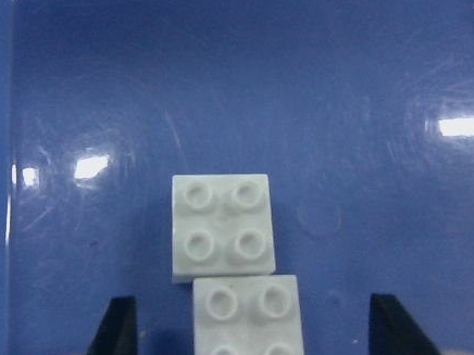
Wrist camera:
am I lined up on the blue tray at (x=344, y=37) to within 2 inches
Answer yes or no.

No

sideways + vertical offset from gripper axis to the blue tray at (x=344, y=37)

Right: 1.7 inches, up: 3.7 inches

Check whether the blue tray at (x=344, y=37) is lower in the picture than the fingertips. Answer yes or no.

No

